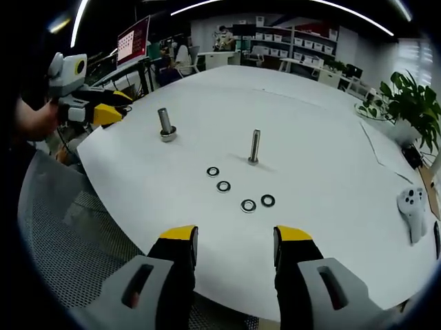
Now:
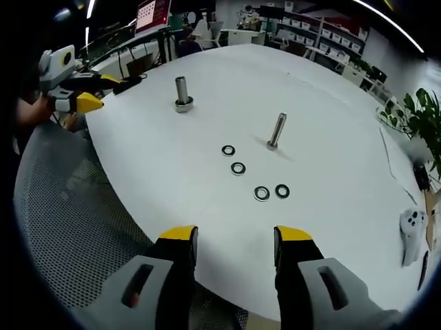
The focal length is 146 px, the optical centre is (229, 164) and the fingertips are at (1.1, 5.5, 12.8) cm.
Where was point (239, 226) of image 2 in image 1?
[231, 238]
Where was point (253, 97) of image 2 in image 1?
[231, 119]
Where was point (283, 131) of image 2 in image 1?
[260, 146]
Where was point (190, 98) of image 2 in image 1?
[173, 128]
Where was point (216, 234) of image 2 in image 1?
[211, 245]
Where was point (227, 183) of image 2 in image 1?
[214, 200]
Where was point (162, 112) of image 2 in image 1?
[148, 143]
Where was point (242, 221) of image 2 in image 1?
[233, 232]
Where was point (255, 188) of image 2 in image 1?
[242, 202]
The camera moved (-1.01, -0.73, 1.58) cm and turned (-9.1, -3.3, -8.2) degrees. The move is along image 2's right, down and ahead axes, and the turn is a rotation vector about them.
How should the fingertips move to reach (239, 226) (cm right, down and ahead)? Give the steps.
Same point in image 1: (231, 238)
Lens distortion: too large to triangulate
Depth by eye ~ 14.7 cm
Right of the camera ~ 1.1 cm
Down from the camera ~ 6.7 cm
Offset = (right, down, depth) - fingertips = (1.1, 6.7, 14.7) - (1.1, 5.5, 12.8) = (0.0, 1.2, 1.9) cm
Between the fingers? no
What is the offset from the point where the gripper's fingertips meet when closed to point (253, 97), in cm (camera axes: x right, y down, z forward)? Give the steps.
Same point in image 1: (231, 119)
Lens distortion: small
Corrected for the turn = (231, 119) rotated by (9.1, 3.3, 8.2) degrees = (248, 93)
Disparity in x = 248 - 253 = -5 px, too small to triangulate
Depth by eye ~ 29.4 cm
Right of the camera ~ 5.2 cm
Down from the camera ~ -14.6 cm
Offset = (right, down, depth) - fingertips = (5.2, -14.6, 29.4) - (1.1, 5.5, 12.8) = (4.1, -20.1, 16.6) cm
Between the fingers? no
